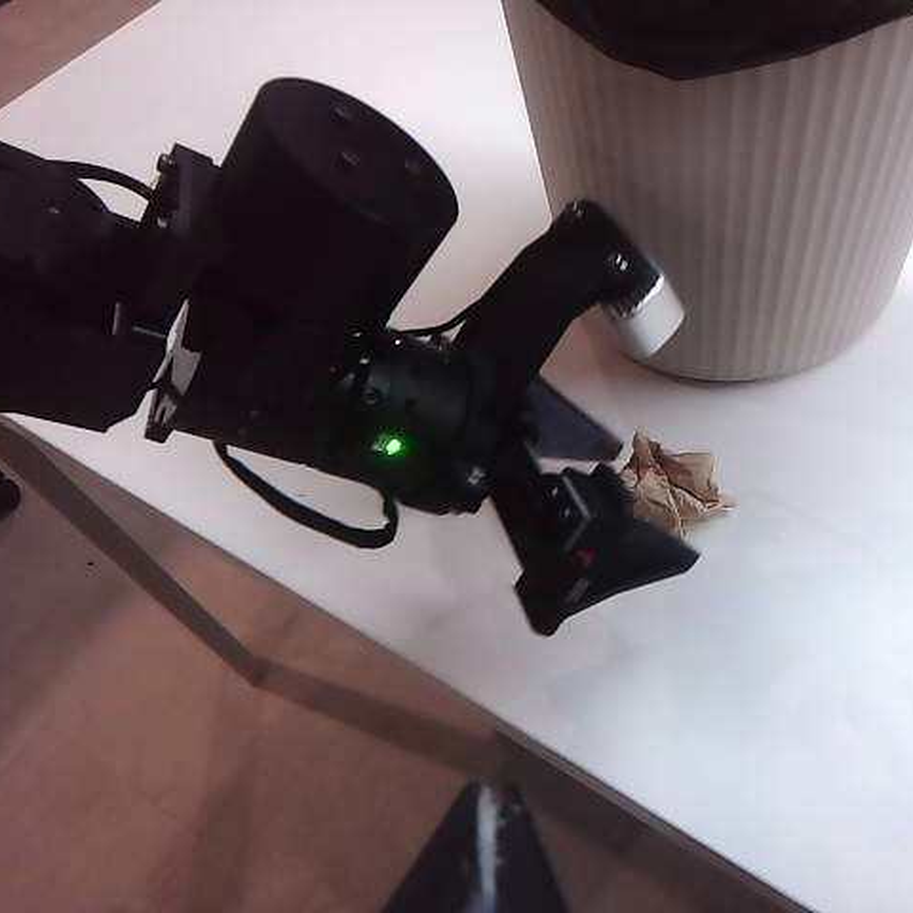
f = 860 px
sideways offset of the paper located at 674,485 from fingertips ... Right by 5.3 cm.
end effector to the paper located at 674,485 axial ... 28.0 cm.
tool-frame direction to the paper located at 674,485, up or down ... Down.
